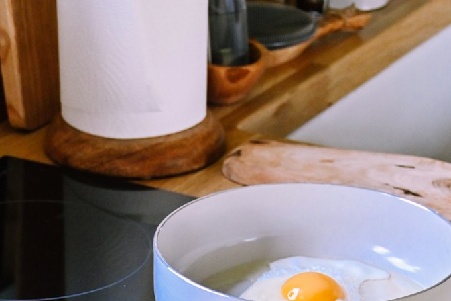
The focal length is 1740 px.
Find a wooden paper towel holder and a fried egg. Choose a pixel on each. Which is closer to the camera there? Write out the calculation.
Wooden paper towel holder: at (135, 150), depth ~ 136.0 cm
Fried egg: at (326, 283), depth ~ 108.0 cm
Compare the depths: 108.0 < 136.0
Answer: fried egg
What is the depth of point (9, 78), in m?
1.443
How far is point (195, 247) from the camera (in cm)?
116.8
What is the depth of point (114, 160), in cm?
136.8
